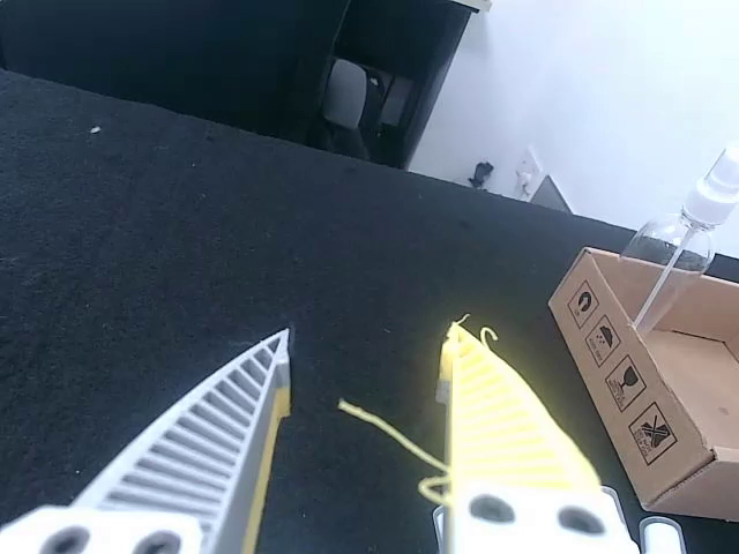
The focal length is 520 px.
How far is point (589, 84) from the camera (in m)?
1.282
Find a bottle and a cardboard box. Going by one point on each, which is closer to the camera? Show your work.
Bottle: pixel (673, 242), depth ≈ 29.3 cm
Cardboard box: pixel (663, 389), depth ≈ 25.0 cm
Depths: 25.0 < 29.3
Closer: cardboard box
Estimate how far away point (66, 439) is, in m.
0.208
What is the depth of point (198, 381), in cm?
24.3
